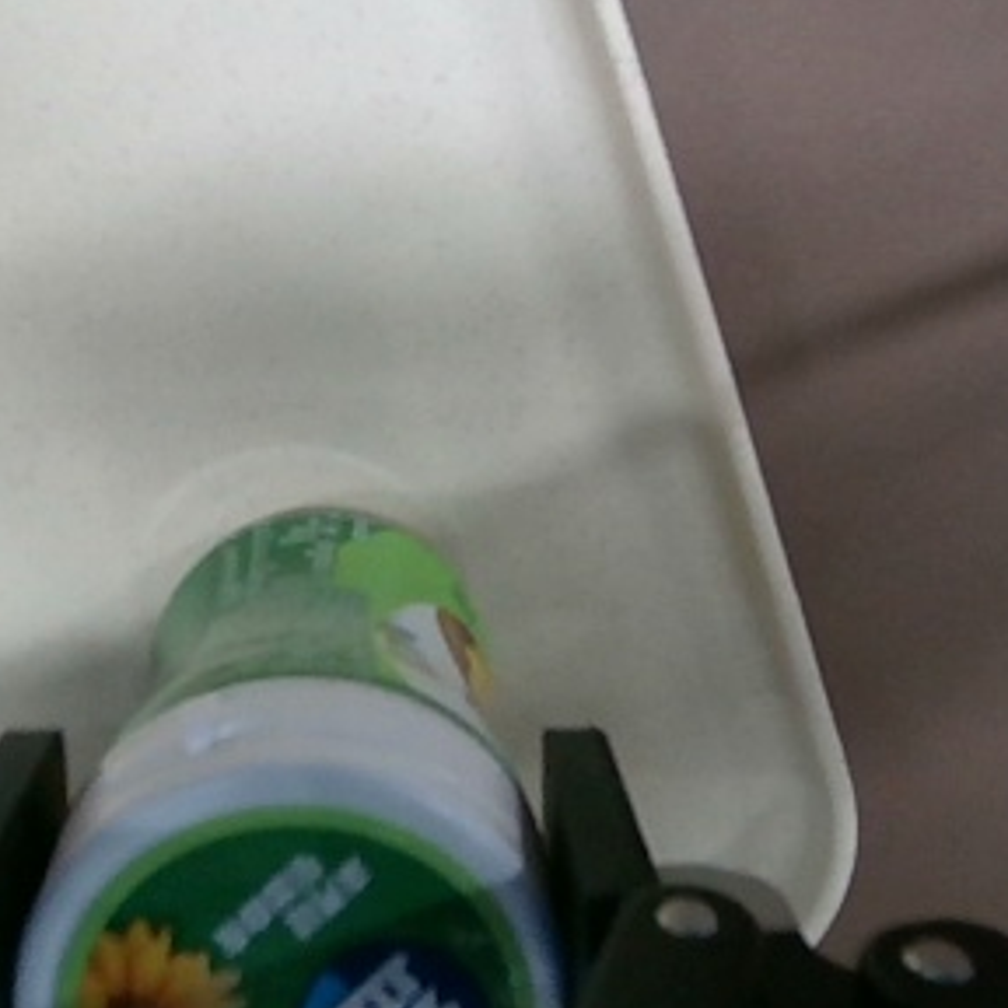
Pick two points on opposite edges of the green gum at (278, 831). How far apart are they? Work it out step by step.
Real size: about 4.5 cm
Endpoints: (68, 831), (537, 831)
Apparent size = 537 - 68 = 469 px
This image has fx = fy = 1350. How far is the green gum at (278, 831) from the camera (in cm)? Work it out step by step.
Depth = focal length * real size / apparent size = 1350 * 4.5 / 469 = 13.0 cm
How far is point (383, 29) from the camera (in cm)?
19.2
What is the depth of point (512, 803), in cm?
13.5
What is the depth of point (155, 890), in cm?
12.6
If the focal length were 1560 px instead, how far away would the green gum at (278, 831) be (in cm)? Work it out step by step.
Depth = focal length * real size / apparent size = 1560 * 4.5 / 469 = 15.0 cm
